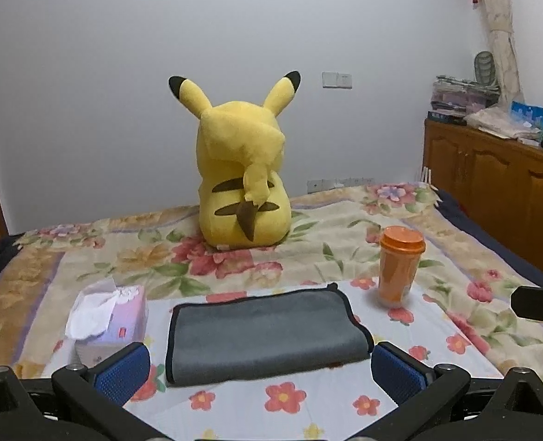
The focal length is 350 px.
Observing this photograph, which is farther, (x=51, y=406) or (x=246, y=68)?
(x=246, y=68)

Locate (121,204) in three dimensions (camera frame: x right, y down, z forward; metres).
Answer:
(-0.795, -0.100, 1.719)

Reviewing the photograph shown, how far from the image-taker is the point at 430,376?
91mm

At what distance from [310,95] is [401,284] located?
142.0cm

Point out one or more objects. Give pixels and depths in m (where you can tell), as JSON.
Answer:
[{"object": "towel", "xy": [267, 337], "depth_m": 0.489}, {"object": "bed", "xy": [514, 361]}]

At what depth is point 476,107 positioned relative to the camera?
1.547m

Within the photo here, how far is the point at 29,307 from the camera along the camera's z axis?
1.858 feet

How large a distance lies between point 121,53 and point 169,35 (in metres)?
0.249

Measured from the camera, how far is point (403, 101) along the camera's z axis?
1836 mm

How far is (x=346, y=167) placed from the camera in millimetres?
1926

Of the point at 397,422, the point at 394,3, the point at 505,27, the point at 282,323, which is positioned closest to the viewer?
the point at 397,422

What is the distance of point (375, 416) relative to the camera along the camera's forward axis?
1.171 ft

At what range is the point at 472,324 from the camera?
53.6cm

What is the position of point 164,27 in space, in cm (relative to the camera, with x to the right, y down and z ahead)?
(-51.3, -97.2, 145.4)

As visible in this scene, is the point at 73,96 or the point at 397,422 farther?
the point at 73,96

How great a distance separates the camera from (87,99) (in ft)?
4.874

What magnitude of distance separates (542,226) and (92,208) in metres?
2.172

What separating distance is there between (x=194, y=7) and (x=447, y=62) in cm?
148.3
